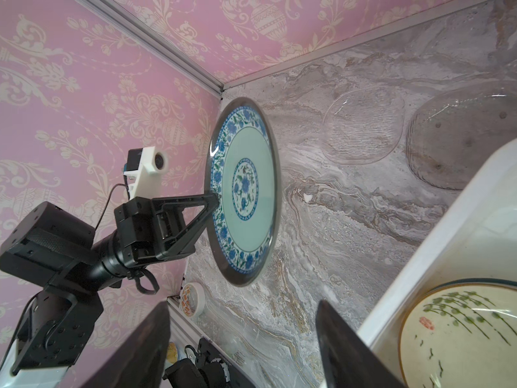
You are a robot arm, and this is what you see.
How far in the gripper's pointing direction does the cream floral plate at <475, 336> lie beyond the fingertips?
about 9.0 cm
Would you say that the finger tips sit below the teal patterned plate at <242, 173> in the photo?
yes
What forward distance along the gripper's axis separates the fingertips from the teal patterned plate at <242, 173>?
about 13.9 cm
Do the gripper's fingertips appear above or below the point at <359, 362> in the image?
above
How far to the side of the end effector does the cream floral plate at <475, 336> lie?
right by 26.4 cm
